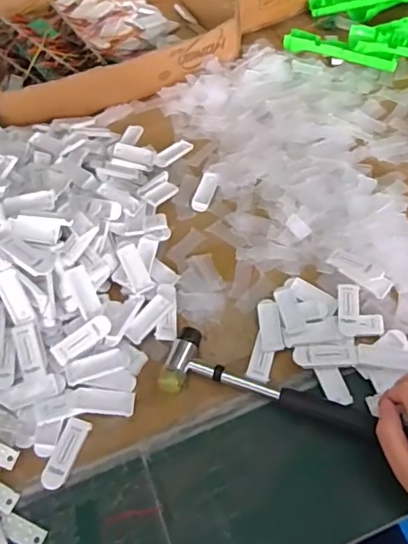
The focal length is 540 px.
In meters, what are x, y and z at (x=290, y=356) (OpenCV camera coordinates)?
(0.082, 0.079, 0.520)

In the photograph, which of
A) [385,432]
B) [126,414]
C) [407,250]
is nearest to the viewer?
[385,432]

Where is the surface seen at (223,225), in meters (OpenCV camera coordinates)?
(0.022, -0.054, 0.616)

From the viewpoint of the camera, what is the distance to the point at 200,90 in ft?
2.397

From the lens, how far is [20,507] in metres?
0.468

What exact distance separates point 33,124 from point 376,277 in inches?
18.83

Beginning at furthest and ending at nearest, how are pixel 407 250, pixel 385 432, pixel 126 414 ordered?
pixel 407 250
pixel 126 414
pixel 385 432

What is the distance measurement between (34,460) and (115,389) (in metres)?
0.088

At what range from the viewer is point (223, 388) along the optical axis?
20.19 inches

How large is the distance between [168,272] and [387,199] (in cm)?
25.6

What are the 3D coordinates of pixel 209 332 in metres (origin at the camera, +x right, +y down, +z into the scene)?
(0.006, 0.059, 0.546)

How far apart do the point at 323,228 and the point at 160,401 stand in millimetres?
245

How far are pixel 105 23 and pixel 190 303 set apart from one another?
1.612 ft

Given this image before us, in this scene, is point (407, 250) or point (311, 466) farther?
point (407, 250)

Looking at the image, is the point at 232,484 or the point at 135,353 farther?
the point at 135,353

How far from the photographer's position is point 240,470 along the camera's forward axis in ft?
1.578

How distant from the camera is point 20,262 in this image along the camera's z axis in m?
0.508

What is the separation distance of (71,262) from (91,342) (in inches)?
3.15

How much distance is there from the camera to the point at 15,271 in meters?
0.510

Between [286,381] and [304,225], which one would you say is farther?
[304,225]

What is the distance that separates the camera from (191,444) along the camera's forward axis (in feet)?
1.612

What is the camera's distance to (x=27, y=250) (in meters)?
0.512

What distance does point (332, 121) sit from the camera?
0.678 metres
